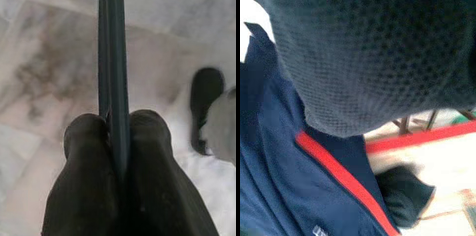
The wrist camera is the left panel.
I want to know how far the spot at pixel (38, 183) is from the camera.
674 millimeters
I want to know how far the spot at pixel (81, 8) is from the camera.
590 millimeters
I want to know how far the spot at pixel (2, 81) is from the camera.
633 millimeters
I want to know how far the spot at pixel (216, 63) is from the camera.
589 millimeters
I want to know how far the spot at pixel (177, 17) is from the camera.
577 millimeters
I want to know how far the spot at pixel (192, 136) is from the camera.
620 millimeters
